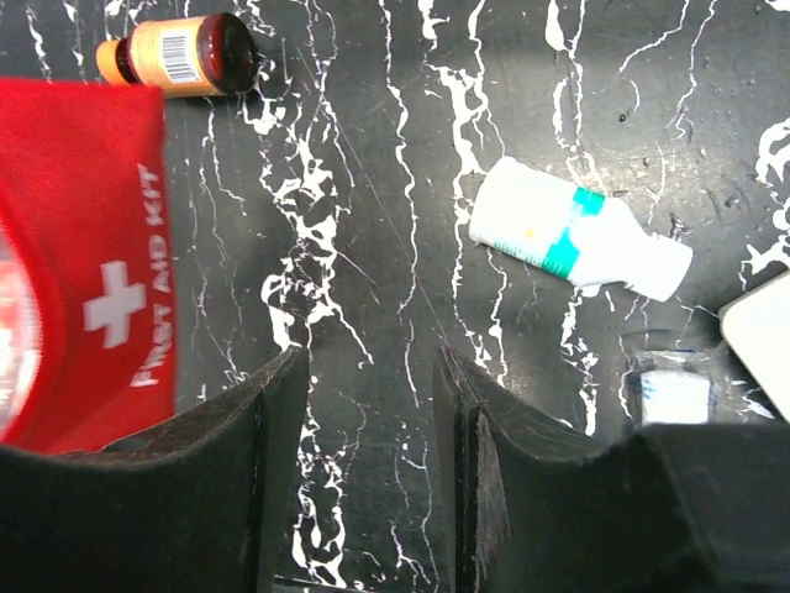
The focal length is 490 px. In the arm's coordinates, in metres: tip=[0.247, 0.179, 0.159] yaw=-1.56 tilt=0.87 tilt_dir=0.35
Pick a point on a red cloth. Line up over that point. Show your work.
Red cloth: at (83, 204)
Spot straight below the gripper: (465, 312)
Offset right in the picture ≈ -0.110 m
Offset up in the picture ≈ 0.049 m
Picture right, in the arm's axes = (cos(yaw), sin(yaw)) = (cos(-1.56), sin(-1.56)) = (0.011, -1.000)
Picture up, in the arm's axes = (-sin(yaw), cos(yaw)) = (1.000, 0.011)
Move = offset right × picture right + offset up × picture up = -0.110 × (0.011, -1.000) + 0.049 × (1.000, 0.011) = (0.048, 0.111) m
Goal = tip + move = (0.247, 0.179) + (0.048, 0.111) = (0.295, 0.290) m
Length of the move = √(0.048² + 0.111²) = 0.121 m
Lined up before the move (within 0.02 m)? 0.121 ≥ 0.02, so no
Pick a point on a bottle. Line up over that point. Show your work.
Bottle: at (561, 227)
Spot straight below the gripper: (465, 312)
Offset right in the picture ≈ 0.052 m
Offset up in the picture ≈ 0.045 m
Picture right, in the arm's axes = (cos(yaw), sin(yaw)) = (cos(-1.56), sin(-1.56)) = (0.011, -1.000)
Picture up, in the arm's axes = (-sin(yaw), cos(yaw)) = (1.000, 0.011)
Move = offset right × picture right + offset up × picture up = 0.052 × (0.011, -1.000) + 0.045 × (1.000, 0.011) = (0.046, -0.052) m
Goal = tip + move = (0.247, 0.179) + (0.046, -0.052) = (0.293, 0.127) m
Length of the move = √(0.046² + (-0.052)²) = 0.069 m
Lined up before the move (within 0.02 m)? 0.069 ≥ 0.02, so no
